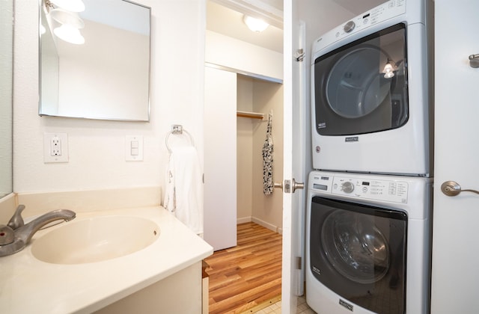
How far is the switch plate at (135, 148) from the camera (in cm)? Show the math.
Endpoints: (134, 135), (134, 161)
Physical span ≈ 14.4 cm
Span in pixels = 161 - 135 = 26 px
Focal length ≈ 200 px
Distance = focal length · physical span / span in pixels = 200 · 14.4 / 26 = 110.8 cm
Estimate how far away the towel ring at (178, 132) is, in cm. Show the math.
Endpoints: (165, 144), (193, 137)
Physical span ≈ 17.4 cm
Span in pixels = √((193 - 165)² + (144 - 137)²) = 29 px
Distance = focal length · physical span / span in pixels = 200 · 17.4 / 29 = 120.0 cm
